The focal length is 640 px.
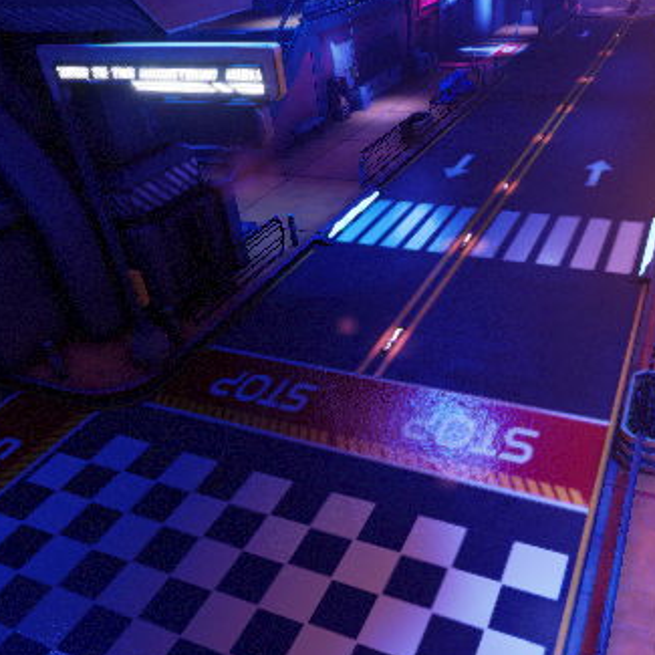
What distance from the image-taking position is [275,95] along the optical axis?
11.6 m

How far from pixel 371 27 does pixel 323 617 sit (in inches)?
1399

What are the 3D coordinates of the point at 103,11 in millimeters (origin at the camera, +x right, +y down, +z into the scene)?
(-4383, -6266, 14281)

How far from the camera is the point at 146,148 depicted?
59.9ft

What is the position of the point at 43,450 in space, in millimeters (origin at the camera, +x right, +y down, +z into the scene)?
(-6238, 2840, 14911)

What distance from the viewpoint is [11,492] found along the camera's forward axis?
1385cm

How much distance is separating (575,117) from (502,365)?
70.4 ft

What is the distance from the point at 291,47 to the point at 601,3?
44435 millimetres

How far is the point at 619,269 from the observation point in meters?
18.6

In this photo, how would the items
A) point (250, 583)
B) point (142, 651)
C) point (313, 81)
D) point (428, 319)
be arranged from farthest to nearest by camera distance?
point (313, 81), point (428, 319), point (250, 583), point (142, 651)

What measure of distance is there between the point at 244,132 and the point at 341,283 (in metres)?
8.29

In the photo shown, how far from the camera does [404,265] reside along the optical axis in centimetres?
2051

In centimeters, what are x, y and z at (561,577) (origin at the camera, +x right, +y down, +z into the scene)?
(393, 419, 1004)

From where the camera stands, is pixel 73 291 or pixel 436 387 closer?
pixel 436 387

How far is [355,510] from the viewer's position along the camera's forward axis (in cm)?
1199

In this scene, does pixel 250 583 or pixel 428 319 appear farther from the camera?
pixel 428 319

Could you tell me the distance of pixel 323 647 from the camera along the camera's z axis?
9660 millimetres

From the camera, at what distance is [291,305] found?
19.2 m

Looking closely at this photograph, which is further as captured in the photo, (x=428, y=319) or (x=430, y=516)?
(x=428, y=319)

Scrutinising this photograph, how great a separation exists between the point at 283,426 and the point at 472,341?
5.41 meters

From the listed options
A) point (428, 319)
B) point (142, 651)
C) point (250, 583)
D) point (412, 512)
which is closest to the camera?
point (142, 651)

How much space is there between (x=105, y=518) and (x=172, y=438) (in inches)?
94.9

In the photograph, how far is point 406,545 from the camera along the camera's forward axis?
437 inches
